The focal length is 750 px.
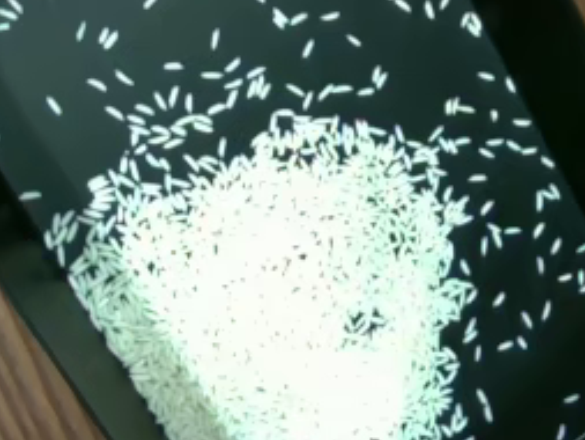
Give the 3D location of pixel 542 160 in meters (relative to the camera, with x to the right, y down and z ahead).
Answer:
(0.092, -0.022, 0.270)

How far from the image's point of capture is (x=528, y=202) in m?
0.270

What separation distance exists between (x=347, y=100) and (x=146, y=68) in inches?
2.65

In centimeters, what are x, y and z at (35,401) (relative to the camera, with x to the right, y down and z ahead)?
(-8.1, 5.7, 24.4)

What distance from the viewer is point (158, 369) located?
0.246 metres

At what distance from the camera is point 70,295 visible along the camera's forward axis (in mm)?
239

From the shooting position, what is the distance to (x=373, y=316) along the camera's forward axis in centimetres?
26.0

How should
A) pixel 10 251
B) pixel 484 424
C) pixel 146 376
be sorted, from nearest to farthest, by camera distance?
1. pixel 10 251
2. pixel 146 376
3. pixel 484 424

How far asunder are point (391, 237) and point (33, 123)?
0.403 ft

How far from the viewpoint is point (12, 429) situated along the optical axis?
24.4cm

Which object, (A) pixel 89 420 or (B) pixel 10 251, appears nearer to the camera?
(B) pixel 10 251

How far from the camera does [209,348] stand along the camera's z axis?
249 mm

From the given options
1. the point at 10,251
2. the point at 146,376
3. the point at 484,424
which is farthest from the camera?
the point at 484,424

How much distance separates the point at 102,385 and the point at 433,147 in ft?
0.440

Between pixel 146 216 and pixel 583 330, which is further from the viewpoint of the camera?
pixel 583 330

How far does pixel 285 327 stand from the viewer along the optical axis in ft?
0.833

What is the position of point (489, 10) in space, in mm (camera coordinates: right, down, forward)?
(69, -73, 256)

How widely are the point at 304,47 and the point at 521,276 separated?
114 mm

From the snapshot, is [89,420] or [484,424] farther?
[484,424]

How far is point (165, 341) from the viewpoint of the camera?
24.6cm

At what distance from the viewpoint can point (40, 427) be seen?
0.805 ft

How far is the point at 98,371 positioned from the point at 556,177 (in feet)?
0.566

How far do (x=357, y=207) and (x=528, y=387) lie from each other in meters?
0.095
